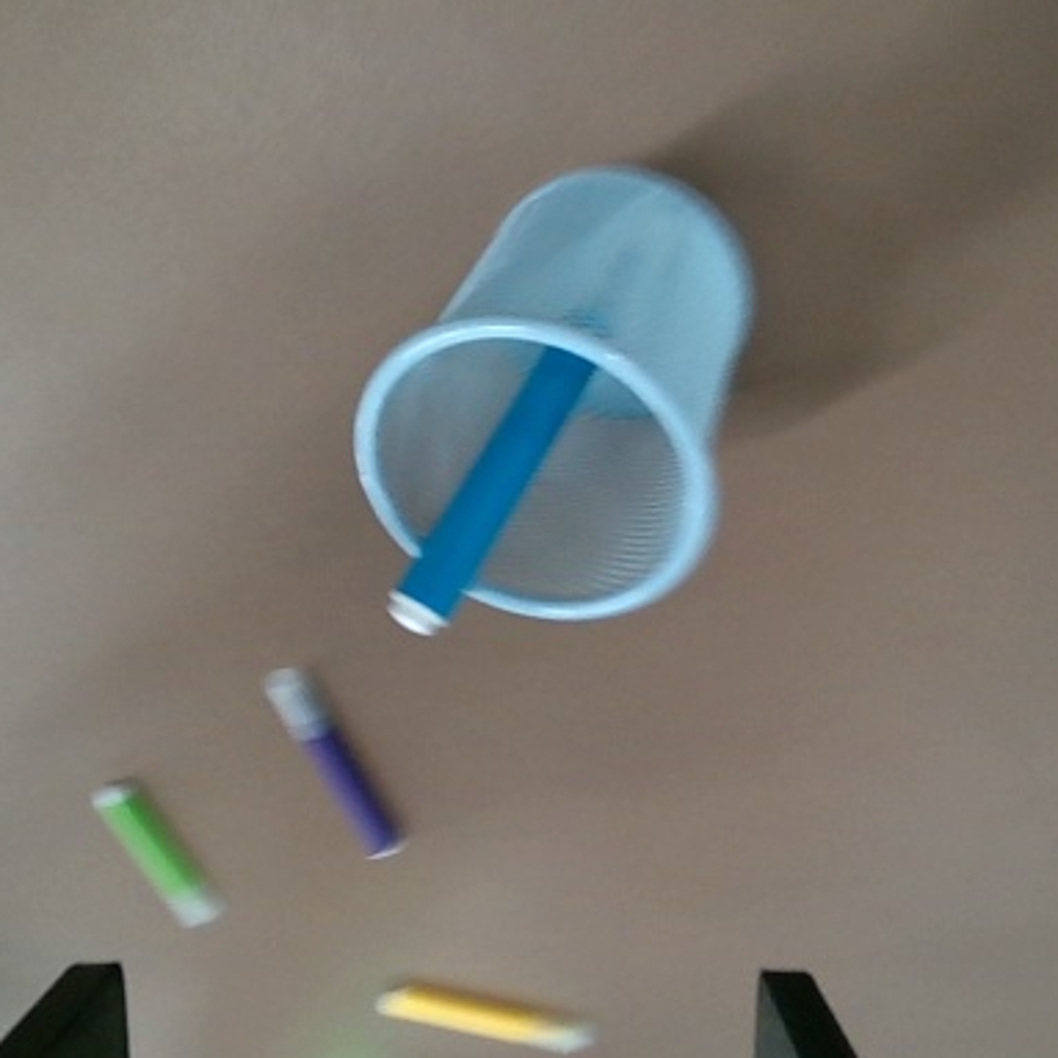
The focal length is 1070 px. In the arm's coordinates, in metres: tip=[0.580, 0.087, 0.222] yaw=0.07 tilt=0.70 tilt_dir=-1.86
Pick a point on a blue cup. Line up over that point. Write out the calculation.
Blue cup: pixel (559, 404)
Where the gripper would land: (695, 303)
Offset right in the image ≈ -0.026 m
Offset up in the image ≈ -0.001 m
Image right, in the arm's axes = (cos(yaw), sin(yaw)) = (cos(0.07), sin(0.07)) = (0.998, 0.070)
Image up, in the arm's axes = (-sin(yaw), cos(yaw)) = (-0.070, 0.998)
Move = offset right × image right + offset up × image up = -0.026 × (0.998, 0.070) + (-0.001) × (-0.070, 0.998) = (-0.026, -0.003) m
New position = tip + move = (0.580, 0.087) + (-0.026, -0.003) = (0.554, 0.084) m
Length of the move = √((-0.026)² + (-0.003)²) = 0.026 m
Lined up before the move (within 0.02 m)? 0.026 ≥ 0.02, so no
